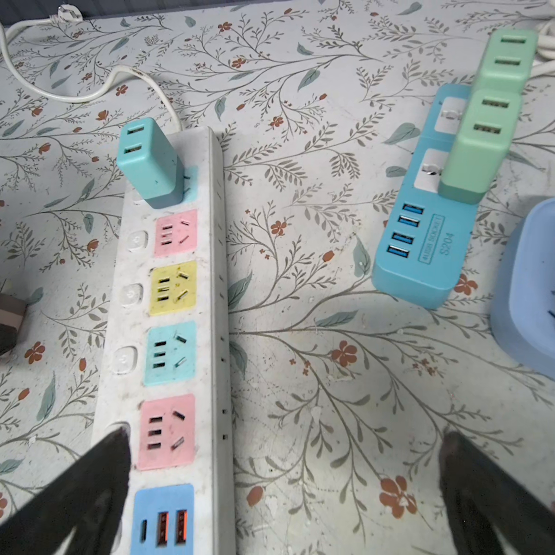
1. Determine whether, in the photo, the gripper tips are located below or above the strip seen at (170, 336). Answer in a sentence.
In the photo, the gripper tips are below the strip seen at (170, 336).
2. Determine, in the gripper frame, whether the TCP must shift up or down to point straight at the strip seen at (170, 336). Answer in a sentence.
It's down.
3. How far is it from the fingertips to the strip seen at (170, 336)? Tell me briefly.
128 millimetres.
